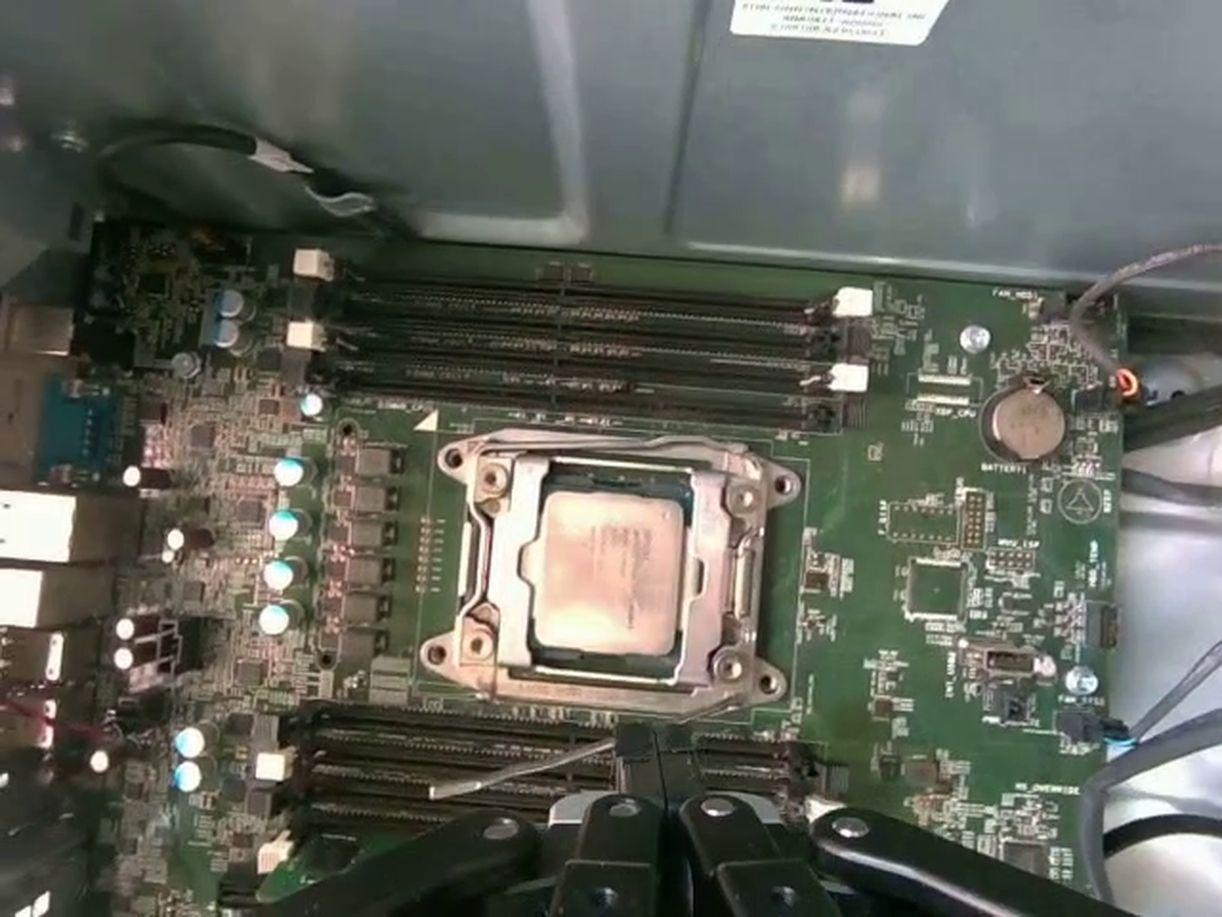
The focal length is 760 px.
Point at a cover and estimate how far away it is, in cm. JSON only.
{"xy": [709, 554], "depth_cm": 20.8}
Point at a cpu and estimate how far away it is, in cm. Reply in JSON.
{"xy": [606, 566], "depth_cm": 20.7}
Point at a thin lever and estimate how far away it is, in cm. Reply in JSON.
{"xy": [527, 768], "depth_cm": 20.9}
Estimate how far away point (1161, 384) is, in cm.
22.8
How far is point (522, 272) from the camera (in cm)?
22.0
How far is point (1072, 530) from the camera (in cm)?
21.4
